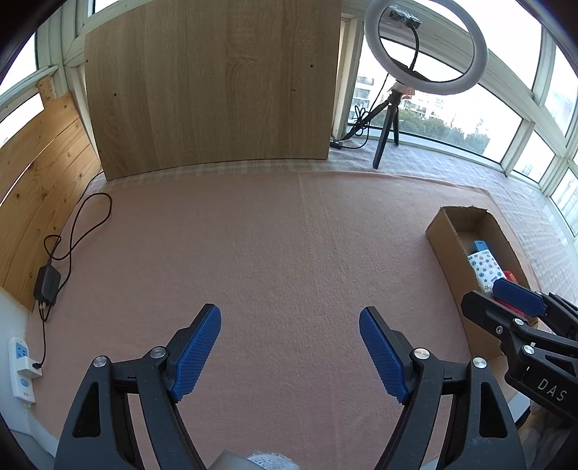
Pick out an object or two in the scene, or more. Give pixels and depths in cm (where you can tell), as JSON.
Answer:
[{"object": "wooden board", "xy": [213, 87], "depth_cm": 32.2}, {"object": "box", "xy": [446, 246], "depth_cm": 29.1}, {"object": "white power strip", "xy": [22, 365]}]

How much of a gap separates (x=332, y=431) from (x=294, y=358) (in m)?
0.10

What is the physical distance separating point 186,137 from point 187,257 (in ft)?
0.87

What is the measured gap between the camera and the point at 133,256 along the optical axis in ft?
0.94

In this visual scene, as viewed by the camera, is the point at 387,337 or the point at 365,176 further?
the point at 365,176

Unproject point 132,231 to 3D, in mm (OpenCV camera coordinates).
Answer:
(-275, -27, 317)

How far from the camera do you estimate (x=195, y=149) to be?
406 mm

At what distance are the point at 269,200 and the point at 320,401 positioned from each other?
30.8 cm

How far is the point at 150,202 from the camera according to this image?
1.177 feet

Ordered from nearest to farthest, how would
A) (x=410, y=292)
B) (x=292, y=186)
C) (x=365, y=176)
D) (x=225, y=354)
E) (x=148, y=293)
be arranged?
(x=225, y=354) → (x=148, y=293) → (x=410, y=292) → (x=292, y=186) → (x=365, y=176)

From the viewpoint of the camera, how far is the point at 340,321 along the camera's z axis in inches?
10.05

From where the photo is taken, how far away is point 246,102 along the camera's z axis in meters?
0.36

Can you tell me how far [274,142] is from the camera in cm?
42.3

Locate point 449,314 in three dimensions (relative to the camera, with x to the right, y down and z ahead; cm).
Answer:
(23.9, 10.2, 26.0)

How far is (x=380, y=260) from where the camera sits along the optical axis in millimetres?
311

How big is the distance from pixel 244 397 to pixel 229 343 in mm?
66

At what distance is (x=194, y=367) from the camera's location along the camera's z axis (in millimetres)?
75

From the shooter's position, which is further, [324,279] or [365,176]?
[365,176]
